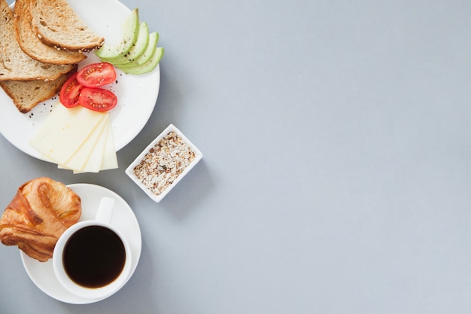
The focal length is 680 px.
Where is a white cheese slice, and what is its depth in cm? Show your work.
Location: (65, 132)
Edge pixels: (37, 150), (101, 112)
Apparent size = sqrt((101 - 37)^2 + (150 - 112)^2) = 74 px
Real size ≈ 9.0 cm
Distance = focal length * real size / apparent size = 680 * 9.0 / 74 = 82.7 cm
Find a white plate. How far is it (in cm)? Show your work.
Location: (88, 212)
Edge pixels: (41, 289), (124, 200)
Apparent size = sqrt((124 - 41)^2 + (289 - 200)^2) = 122 px
Real size ≈ 14.7 cm
Distance = focal length * real size / apparent size = 680 * 14.7 / 122 = 81.9 cm
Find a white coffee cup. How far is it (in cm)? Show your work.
Location: (95, 261)
Edge pixels: (83, 297), (107, 197)
Apparent size = sqrt((107 - 83)^2 + (297 - 197)^2) = 103 px
Real size ≈ 12.1 cm
Distance = focal length * real size / apparent size = 680 * 12.1 / 103 = 79.9 cm
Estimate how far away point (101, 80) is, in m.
0.821
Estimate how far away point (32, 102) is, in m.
0.822
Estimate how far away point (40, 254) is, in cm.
79.9
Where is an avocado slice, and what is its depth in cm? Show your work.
Location: (126, 41)
Edge pixels: (106, 58), (138, 11)
Apparent size = sqrt((138 - 106)^2 + (58 - 11)^2) = 57 px
Real size ≈ 6.8 cm
Distance = focal length * real size / apparent size = 680 * 6.8 / 57 = 81.1 cm
